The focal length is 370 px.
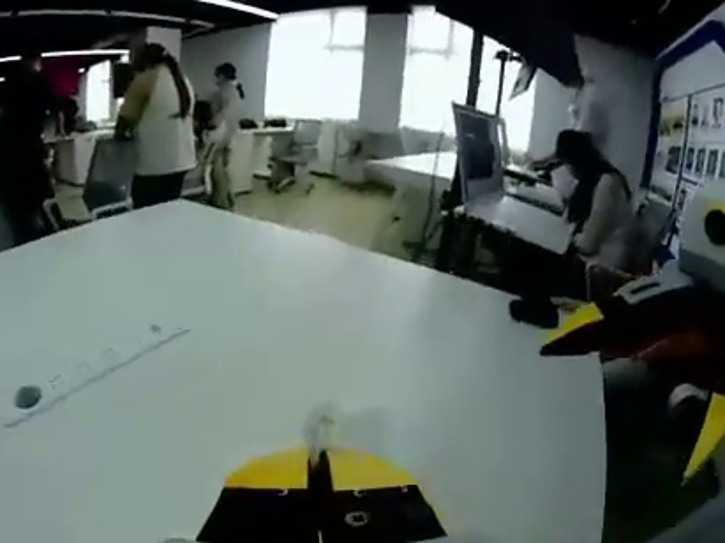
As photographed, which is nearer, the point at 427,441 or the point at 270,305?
the point at 427,441

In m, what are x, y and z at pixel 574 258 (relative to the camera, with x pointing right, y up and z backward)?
(0.981, 0.061, -1.524)

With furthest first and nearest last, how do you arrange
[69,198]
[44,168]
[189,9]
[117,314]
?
[189,9]
[69,198]
[44,168]
[117,314]

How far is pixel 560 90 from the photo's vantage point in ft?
11.814

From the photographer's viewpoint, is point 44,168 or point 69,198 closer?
point 44,168

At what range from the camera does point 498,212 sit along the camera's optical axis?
2.821 ft

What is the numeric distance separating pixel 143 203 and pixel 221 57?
16.121ft

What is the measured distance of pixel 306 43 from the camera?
15.609 ft

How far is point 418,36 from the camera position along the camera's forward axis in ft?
13.733

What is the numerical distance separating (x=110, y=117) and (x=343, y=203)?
4326 millimetres

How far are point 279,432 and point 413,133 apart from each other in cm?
466.8

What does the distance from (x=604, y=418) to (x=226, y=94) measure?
3.521 meters

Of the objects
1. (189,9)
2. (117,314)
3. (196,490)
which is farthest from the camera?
(189,9)

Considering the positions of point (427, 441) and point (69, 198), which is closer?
point (427, 441)

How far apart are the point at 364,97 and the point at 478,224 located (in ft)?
14.918

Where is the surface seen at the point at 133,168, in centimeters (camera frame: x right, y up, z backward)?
(-125.0, 58.1, -172.5)

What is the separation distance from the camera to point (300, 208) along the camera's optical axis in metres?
3.917

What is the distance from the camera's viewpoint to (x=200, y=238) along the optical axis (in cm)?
78.6

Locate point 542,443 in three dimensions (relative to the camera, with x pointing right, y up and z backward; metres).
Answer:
(0.211, -0.192, -0.358)

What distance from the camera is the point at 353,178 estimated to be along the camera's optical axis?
490.1cm

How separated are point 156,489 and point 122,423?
0.304 ft

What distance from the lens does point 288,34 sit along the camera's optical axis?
15.750 feet

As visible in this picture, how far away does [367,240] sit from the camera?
3253 millimetres
